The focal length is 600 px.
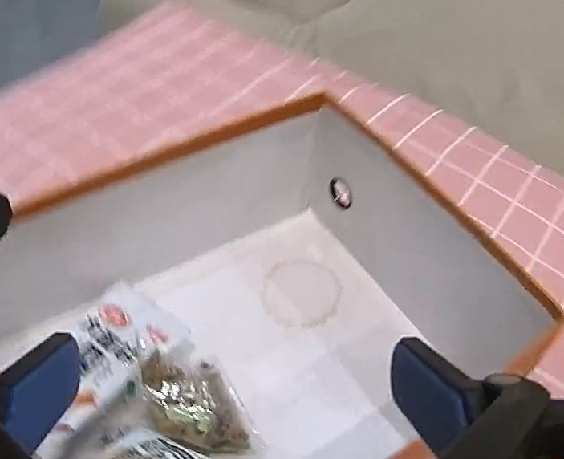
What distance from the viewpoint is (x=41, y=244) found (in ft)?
1.08

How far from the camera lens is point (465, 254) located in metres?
0.33

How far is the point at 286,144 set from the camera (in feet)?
1.30

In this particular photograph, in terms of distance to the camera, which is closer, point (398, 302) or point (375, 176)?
point (375, 176)

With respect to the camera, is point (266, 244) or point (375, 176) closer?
point (375, 176)

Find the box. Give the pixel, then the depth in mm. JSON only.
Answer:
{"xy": [407, 176], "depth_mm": 348}

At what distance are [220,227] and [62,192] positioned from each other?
0.437ft

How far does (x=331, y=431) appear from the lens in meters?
0.35

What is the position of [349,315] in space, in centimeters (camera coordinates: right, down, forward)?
(4.6, 5.9, 40.7)

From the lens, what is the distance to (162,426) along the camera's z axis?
30.1cm

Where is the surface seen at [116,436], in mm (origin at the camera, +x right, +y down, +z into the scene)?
(-87, 112, 300)

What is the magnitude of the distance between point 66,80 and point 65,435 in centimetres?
38.6

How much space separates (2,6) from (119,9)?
95.2cm

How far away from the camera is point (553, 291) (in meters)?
0.43

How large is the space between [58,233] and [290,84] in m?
0.32

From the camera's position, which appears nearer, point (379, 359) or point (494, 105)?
point (379, 359)

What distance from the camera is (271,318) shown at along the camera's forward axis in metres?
0.40

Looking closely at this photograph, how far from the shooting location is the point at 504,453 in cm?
7.2
